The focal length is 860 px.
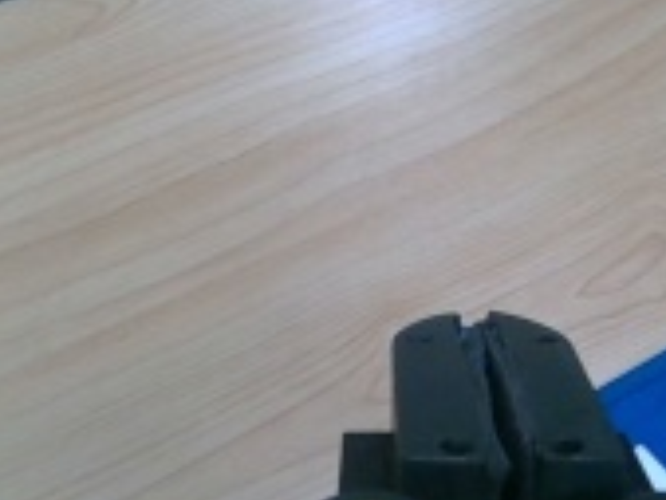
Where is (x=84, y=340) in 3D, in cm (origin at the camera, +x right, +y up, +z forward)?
(-6.4, -2.4, 22.4)

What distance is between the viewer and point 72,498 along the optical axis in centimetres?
19.8

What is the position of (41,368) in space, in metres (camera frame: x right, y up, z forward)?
(-0.073, -0.030, 0.219)

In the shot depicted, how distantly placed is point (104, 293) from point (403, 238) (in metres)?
0.084

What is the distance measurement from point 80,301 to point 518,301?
0.388 feet

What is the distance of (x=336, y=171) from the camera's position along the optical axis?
0.261 metres

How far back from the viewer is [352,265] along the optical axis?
24.1cm

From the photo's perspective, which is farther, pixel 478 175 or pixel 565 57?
pixel 565 57

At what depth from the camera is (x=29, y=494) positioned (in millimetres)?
198

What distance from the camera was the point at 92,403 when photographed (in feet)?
0.699

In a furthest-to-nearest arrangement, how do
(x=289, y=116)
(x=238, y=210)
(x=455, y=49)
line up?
(x=455, y=49) → (x=289, y=116) → (x=238, y=210)

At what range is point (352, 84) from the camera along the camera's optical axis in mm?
283

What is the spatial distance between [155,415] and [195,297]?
3.6cm

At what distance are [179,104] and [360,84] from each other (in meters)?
0.058

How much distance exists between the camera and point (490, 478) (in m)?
0.078

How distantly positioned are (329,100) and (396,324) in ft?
0.280

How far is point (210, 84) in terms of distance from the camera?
0.280 metres

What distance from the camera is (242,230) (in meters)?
0.247

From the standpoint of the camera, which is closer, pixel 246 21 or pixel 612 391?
pixel 612 391

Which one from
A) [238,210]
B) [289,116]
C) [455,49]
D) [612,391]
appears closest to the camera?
[612,391]

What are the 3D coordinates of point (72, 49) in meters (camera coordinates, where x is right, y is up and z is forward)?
(-0.083, 0.064, 0.288)

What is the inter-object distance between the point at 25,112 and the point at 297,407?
0.129 metres

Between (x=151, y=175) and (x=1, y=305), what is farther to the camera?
(x=151, y=175)
